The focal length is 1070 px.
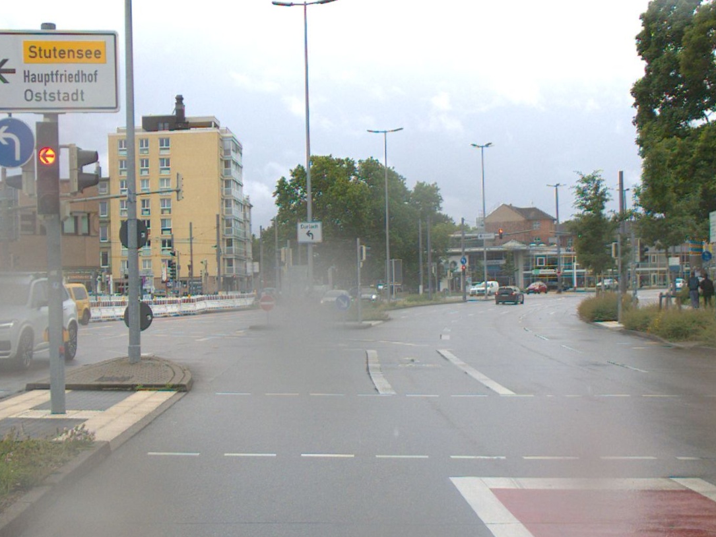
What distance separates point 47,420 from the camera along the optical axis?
40.8 ft

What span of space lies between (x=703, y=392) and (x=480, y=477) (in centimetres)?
865

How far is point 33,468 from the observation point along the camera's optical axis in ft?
25.6

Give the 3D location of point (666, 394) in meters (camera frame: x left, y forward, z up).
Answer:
(-4.52, 15.94, -1.77)

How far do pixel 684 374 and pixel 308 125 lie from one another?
969 inches

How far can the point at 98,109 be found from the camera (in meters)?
12.9

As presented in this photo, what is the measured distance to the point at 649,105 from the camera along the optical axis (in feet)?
179

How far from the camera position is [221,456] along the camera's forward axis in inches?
384

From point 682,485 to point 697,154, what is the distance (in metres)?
41.9

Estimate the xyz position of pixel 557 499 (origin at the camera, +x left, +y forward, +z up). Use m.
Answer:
(-1.48, 8.04, -1.65)

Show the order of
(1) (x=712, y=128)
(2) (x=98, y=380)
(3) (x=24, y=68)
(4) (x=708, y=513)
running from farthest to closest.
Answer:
(1) (x=712, y=128) → (2) (x=98, y=380) → (3) (x=24, y=68) → (4) (x=708, y=513)

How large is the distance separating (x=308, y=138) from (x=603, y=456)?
3262 centimetres

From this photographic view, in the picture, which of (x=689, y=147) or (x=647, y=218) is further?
(x=689, y=147)

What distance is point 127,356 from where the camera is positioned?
22.1 metres

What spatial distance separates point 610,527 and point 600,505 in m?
0.84

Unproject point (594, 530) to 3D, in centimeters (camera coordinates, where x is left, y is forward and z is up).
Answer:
(-150, 687, -159)

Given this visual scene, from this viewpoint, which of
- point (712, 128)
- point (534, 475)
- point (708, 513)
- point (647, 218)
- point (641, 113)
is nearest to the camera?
point (708, 513)

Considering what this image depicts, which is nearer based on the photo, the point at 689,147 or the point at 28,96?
the point at 28,96

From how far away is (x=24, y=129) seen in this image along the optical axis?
1276cm

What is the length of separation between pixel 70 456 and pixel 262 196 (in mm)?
32663

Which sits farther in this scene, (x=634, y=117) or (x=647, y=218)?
(x=634, y=117)

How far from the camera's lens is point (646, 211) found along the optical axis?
1355 inches

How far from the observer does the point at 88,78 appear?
12894 millimetres
